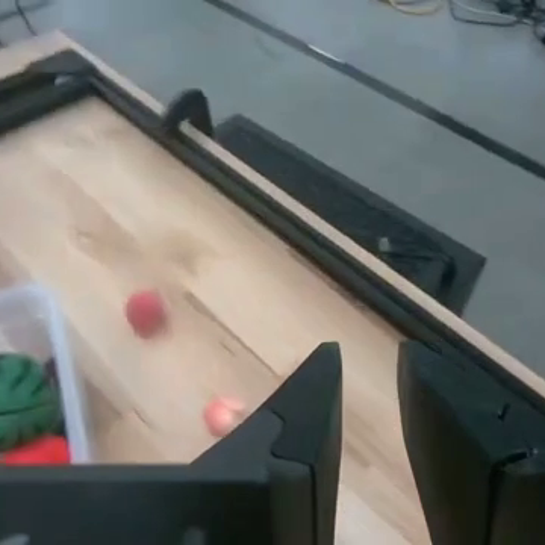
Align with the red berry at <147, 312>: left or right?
That's left.
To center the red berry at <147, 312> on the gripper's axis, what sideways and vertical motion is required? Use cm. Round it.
Go 15cm left and 11cm down.
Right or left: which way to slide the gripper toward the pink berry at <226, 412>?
My answer: left.
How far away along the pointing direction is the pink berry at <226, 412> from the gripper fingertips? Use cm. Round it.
18cm in the pointing direction.
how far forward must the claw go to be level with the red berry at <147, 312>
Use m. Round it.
0.25m from the fingertips.
